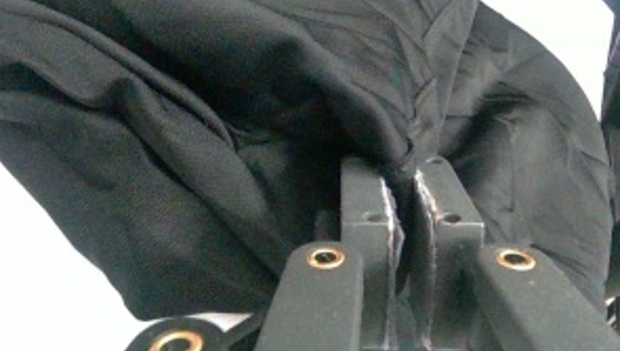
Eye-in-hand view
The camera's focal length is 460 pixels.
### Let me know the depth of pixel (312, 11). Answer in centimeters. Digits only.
15.9

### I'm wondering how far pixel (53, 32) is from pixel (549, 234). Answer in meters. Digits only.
0.176

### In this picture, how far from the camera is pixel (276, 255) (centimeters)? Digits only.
9.7

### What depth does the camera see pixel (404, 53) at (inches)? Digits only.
6.6

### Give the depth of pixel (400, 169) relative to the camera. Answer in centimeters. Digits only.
10.6

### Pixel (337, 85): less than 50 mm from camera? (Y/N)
N.

